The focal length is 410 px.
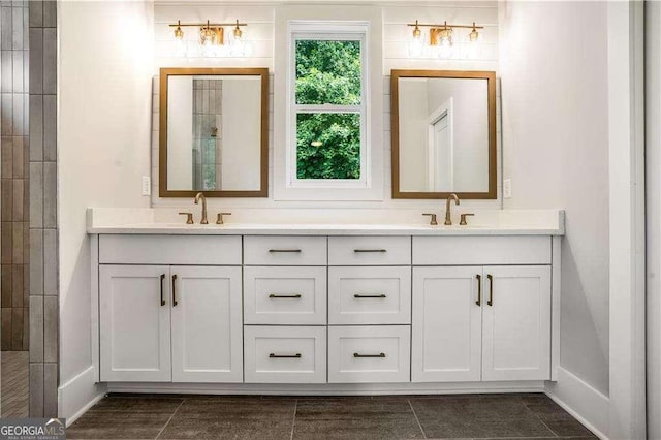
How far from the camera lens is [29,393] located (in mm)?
1775

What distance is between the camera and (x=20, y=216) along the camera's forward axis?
2.77 m

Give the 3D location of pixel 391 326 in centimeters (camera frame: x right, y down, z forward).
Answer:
(31, 54, 208)

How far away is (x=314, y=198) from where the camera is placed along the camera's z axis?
2666 millimetres

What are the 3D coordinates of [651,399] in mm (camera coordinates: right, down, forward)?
(1248, 698, 1595)

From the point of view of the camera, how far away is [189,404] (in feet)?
6.69

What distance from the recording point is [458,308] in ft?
6.86

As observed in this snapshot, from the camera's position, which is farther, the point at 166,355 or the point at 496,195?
the point at 496,195

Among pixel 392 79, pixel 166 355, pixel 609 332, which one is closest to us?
pixel 609 332

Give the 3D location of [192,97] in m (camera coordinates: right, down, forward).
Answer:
(-0.90, -0.80, 2.66)

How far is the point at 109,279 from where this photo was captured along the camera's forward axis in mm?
2066

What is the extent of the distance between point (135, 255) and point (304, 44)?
170 centimetres

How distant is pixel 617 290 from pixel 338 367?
1.28 metres

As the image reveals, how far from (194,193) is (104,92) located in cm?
77

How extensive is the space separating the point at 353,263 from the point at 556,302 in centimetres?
105

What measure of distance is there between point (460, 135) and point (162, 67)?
6.53 feet

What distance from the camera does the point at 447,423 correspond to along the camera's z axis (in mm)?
1851

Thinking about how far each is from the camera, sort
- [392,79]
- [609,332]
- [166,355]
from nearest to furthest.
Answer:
1. [609,332]
2. [166,355]
3. [392,79]

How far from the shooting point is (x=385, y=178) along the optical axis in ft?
8.80

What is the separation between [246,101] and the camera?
266 cm

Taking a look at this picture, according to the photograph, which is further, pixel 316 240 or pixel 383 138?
pixel 383 138

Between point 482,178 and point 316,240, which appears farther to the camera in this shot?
point 482,178

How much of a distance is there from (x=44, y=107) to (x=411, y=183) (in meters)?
2.00
